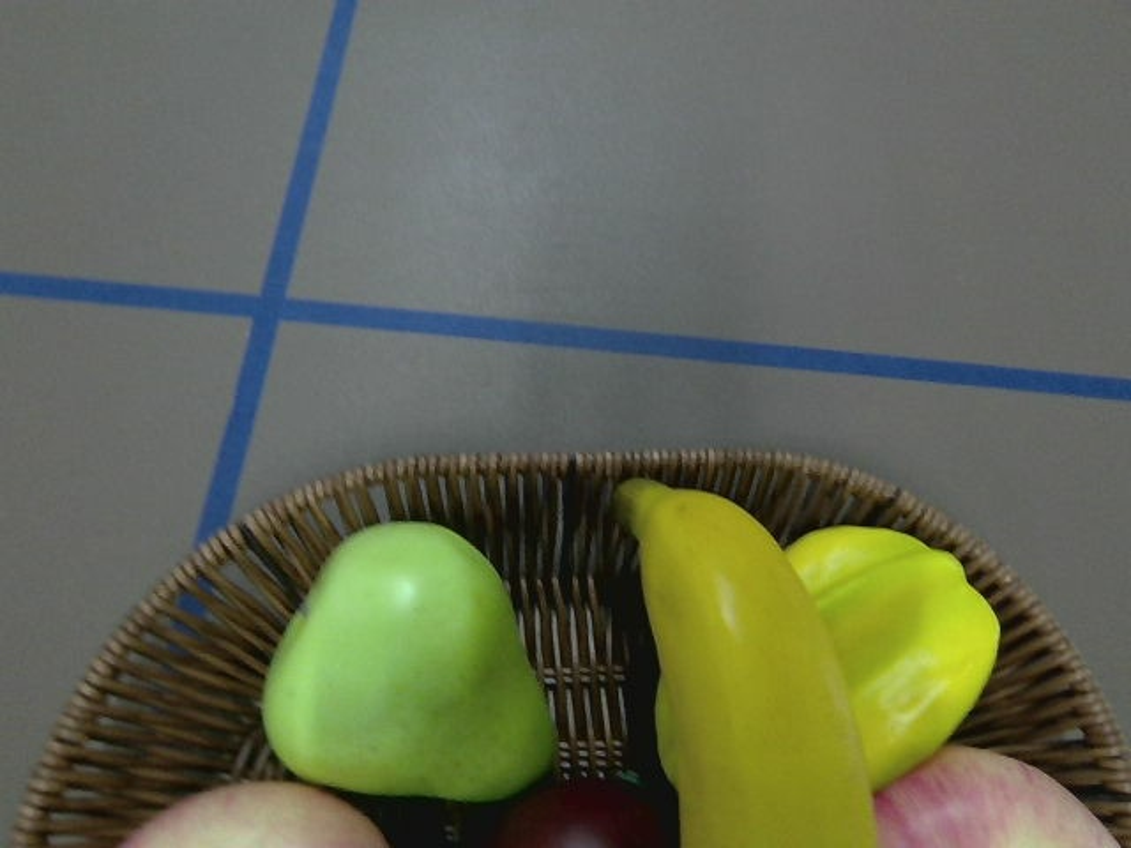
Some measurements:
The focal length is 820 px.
* **lens-to-wicker basket distance:** 21.6 cm
* **the green apple located at (402, 689) aperture needed:** 6.1 cm
* **point-to-point distance the wicker basket located at (159, 725)–the green apple located at (402, 689):** 8.3 cm
